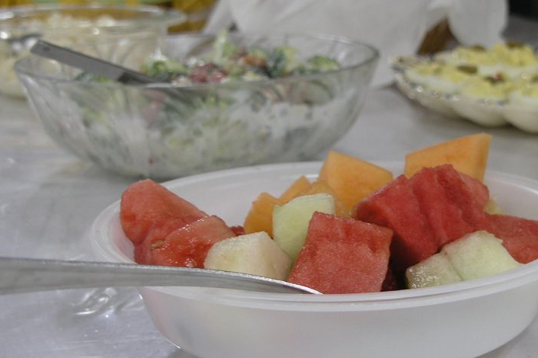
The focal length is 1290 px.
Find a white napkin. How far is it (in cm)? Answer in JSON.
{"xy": [373, 7], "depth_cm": 121.4}
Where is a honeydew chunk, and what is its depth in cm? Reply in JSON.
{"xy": [462, 261], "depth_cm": 60.8}
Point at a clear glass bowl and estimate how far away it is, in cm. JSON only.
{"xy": [200, 109], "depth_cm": 83.3}
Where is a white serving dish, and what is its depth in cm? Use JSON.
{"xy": [352, 319], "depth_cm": 57.7}
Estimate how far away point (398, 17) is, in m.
1.220
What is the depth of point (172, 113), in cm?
83.4
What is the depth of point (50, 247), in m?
0.789
